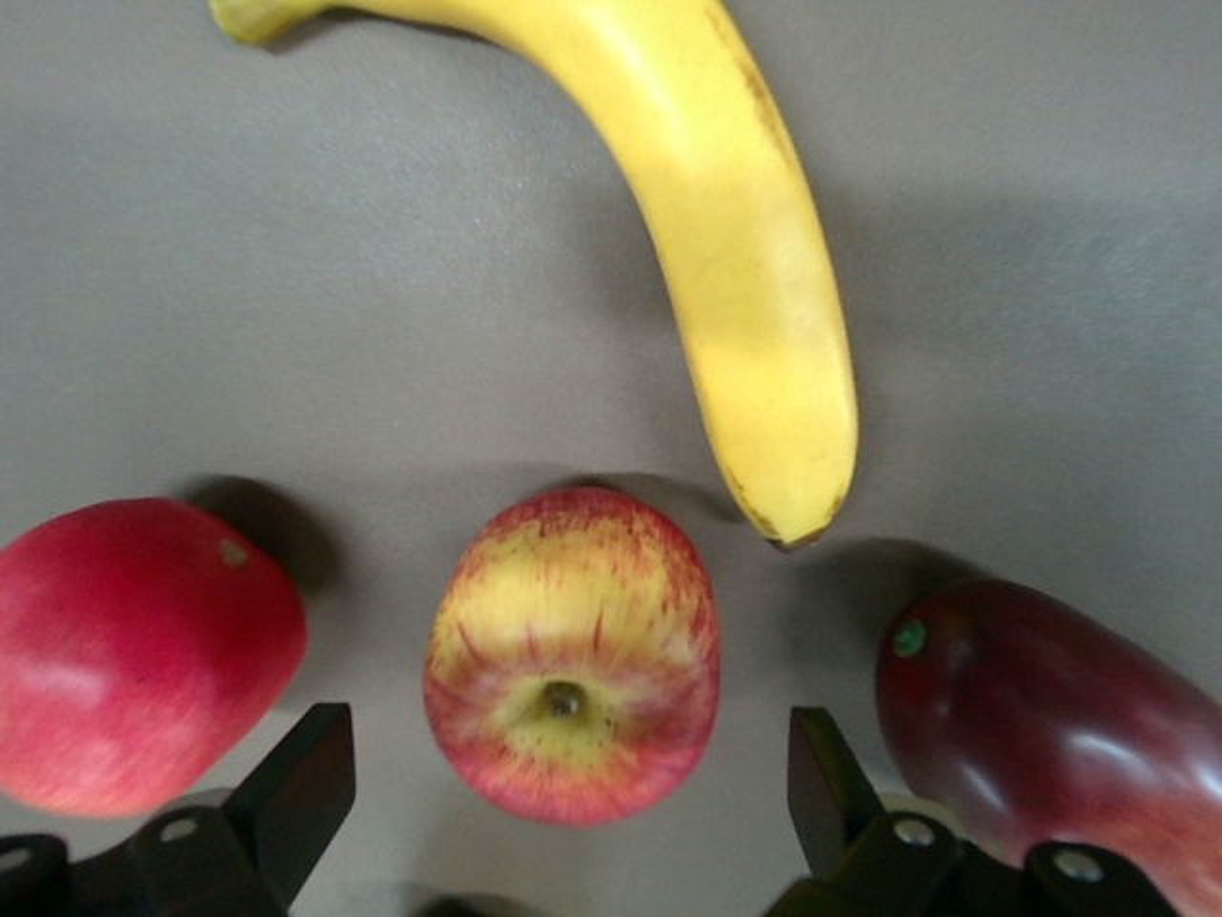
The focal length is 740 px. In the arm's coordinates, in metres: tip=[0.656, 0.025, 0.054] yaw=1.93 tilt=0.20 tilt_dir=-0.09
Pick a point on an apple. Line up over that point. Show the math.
Apple: at (575, 644)
Spot straight below the gripper: (570, 746)
Offset right in the image ~ 0.003 m
Offset up in the image ~ 0.029 m
Image right, in the arm's axes = (cos(yaw), sin(yaw)) = (cos(1.93), sin(1.93)) = (-0.352, 0.936)
Image up, in the arm's axes = (-sin(yaw), cos(yaw)) = (-0.936, -0.352)
Move = offset right * image right + offset up * image up = 0.003 * (-0.352, 0.936) + 0.029 * (-0.936, -0.352) = (-0.028, -0.007) m
Target = tip + move = (0.656, 0.025) + (-0.028, -0.007) = (0.628, 0.018) m
Distance to move = sqrt((-0.028)**2 + (-0.007)**2) = 0.029 m
Lined up to begin with (within 0.02 m)? 0.029 >= 0.02, so no
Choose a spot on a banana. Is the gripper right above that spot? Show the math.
Banana: at (663, 77)
Spot straight below the gripper: (570, 746)
Offset right in the image ~ 0.022 m
Offset up in the image ~ 0.137 m
Image right, in the arm's axes = (cos(yaw), sin(yaw)) = (cos(1.93), sin(1.93)) = (-0.352, 0.936)
Image up, in the arm's axes = (-sin(yaw), cos(yaw)) = (-0.936, -0.352)
Move = offset right * image right + offset up * image up = 0.022 * (-0.352, 0.936) + 0.137 * (-0.936, -0.352) = (-0.136, -0.028) m
Target = tip + move = (0.656, 0.025) + (-0.136, -0.028) = (0.520, -0.003) m
Distance to move = sqrt((-0.136)**2 + (-0.028)**2) = 0.139 m
Lined up (within 0.02 m)? 0.139 >= 0.02, so no
